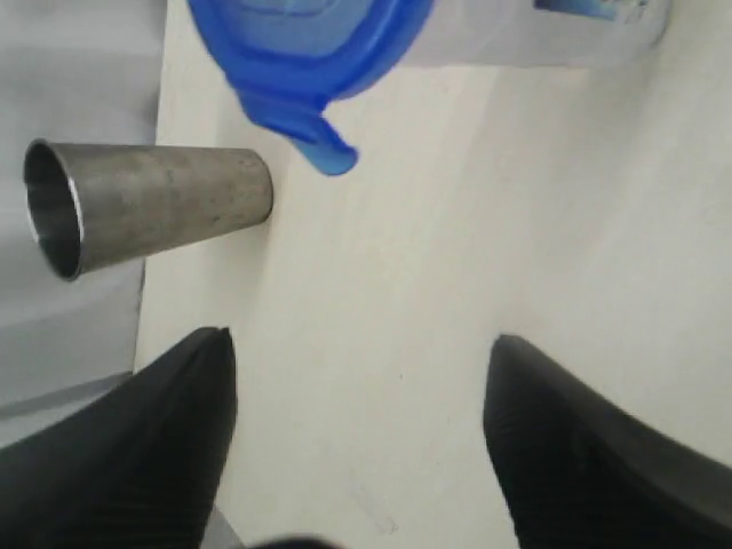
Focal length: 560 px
What depth does the camera see the tapered steel cup at pixel (149, 205) at in centimetres? -> Roughly 34.5 centimeters.
What's the camera's distance to the lid at pixel (309, 46) in centimetres? -> Roughly 11.3 centimeters.
Does the container at pixel (539, 30) appear deeper in the image than the point at (559, 222)? (Y/N) -> N.
What depth would a depth sensor at the camera report for the point at (316, 486) in centimetres? -> Roughly 47.2 centimeters.
Depth-wise, how much farther is the point at (365, 406) than the point at (520, 444) in centimetres? -> Roughly 30.5 centimeters.
